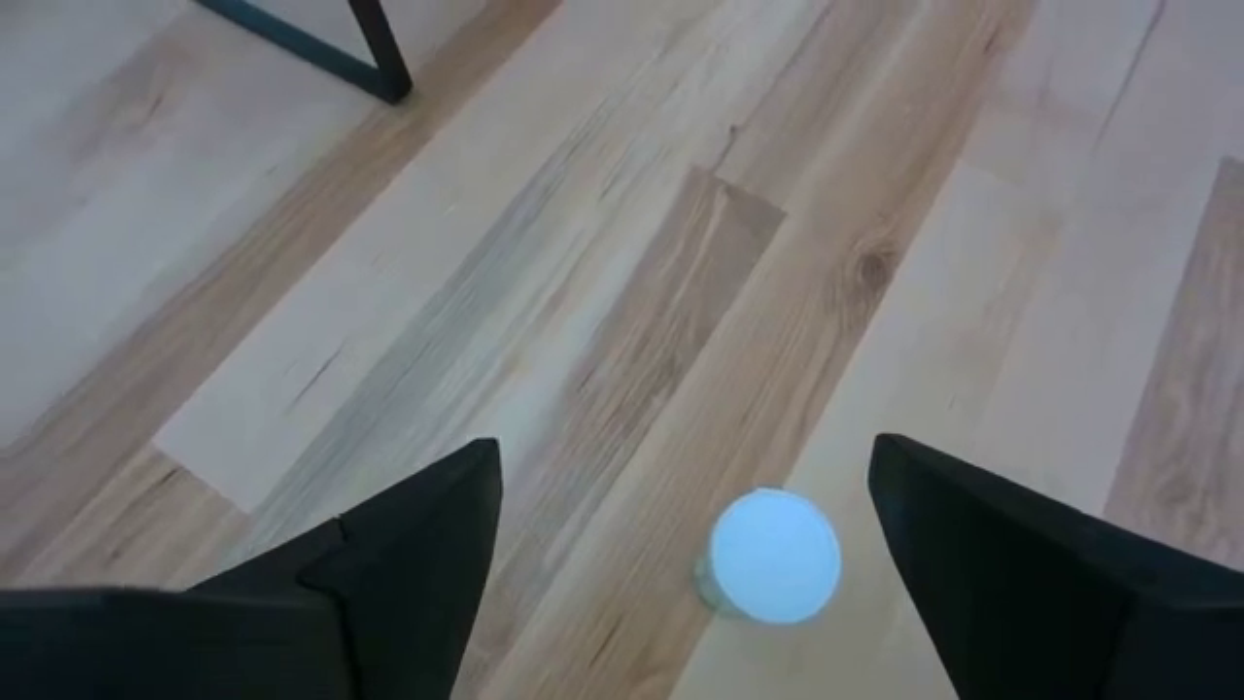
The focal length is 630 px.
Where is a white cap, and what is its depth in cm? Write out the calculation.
Location: (774, 555)
Edge pixels: (744, 496), (806, 619)
Apparent size = √((806 - 744)² + (619 - 496)²) = 138 px
True size ≈ 2.7 cm
Depth = focal length × true size / apparent size = 630 × 2.7 / 138 = 12.3 cm
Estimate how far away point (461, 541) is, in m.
0.086
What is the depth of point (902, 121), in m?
0.247
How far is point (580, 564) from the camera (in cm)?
18.6
